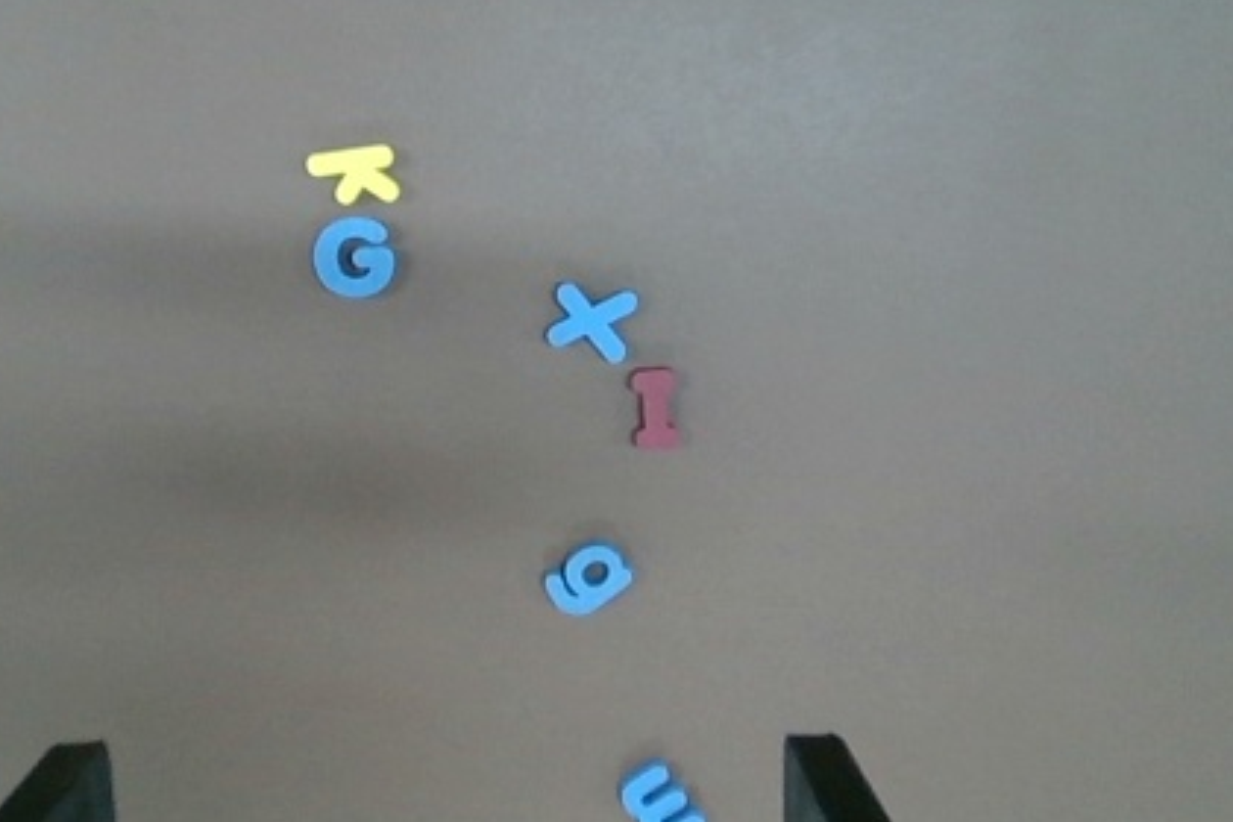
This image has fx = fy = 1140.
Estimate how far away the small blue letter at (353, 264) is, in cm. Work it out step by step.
True span ≈ 3.2 cm
Endpoints: (353, 218), (353, 297)
Span in the image = 297 - 218 = 79 px
Depth = focal length × true span / span in the image = 1140 × 3.2 / 79 = 46.2 cm
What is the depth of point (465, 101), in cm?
44.7
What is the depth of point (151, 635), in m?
0.49
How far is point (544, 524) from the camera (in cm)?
47.8
